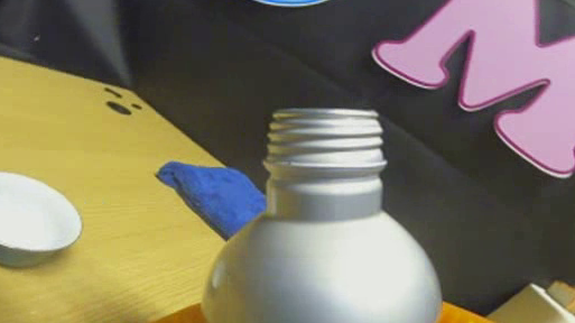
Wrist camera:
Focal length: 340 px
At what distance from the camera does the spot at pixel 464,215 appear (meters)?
Estimated at 0.462 m.
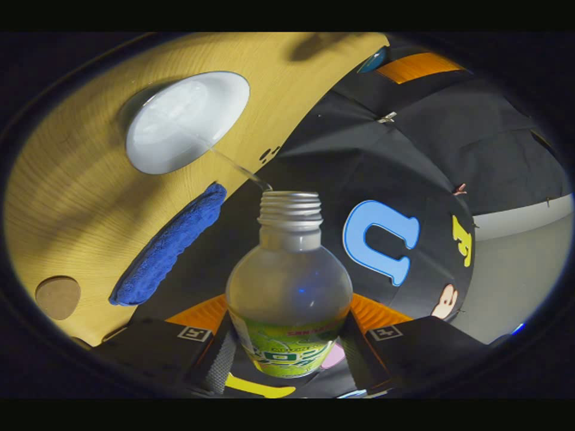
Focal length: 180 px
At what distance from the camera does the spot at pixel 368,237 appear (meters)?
Estimated at 0.531 m.
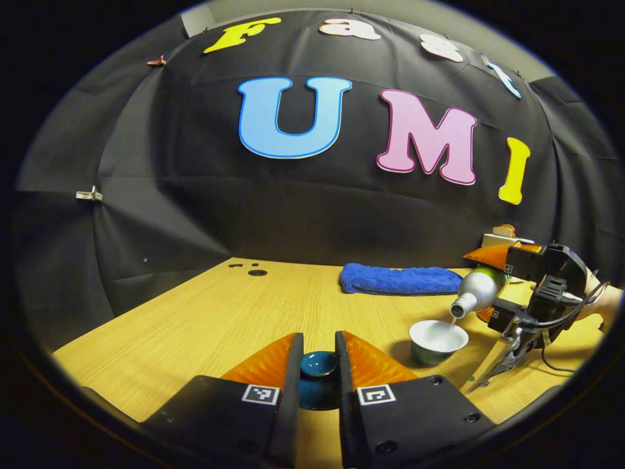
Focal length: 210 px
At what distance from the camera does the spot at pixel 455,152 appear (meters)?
Estimated at 0.546 m.
